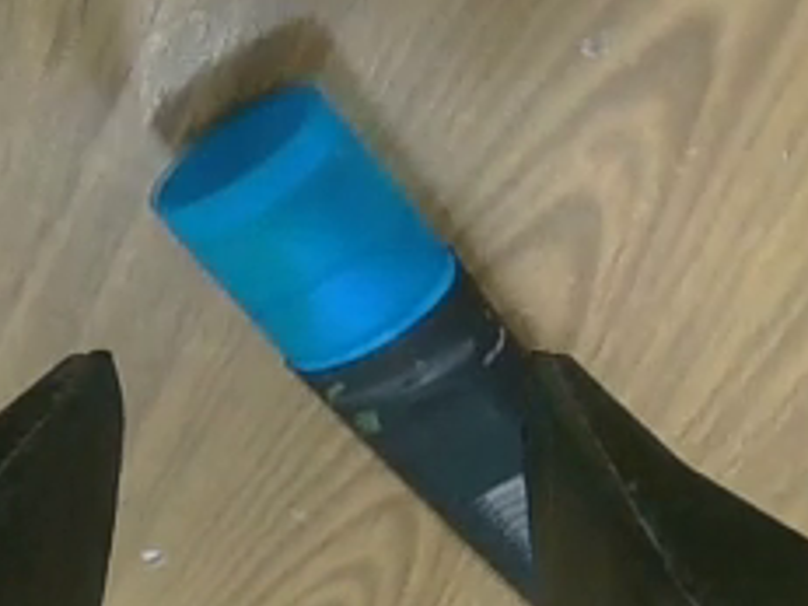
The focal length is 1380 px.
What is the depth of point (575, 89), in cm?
18.1
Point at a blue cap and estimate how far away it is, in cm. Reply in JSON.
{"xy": [281, 208], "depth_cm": 16.7}
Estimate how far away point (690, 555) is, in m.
0.088
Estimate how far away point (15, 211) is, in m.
0.183
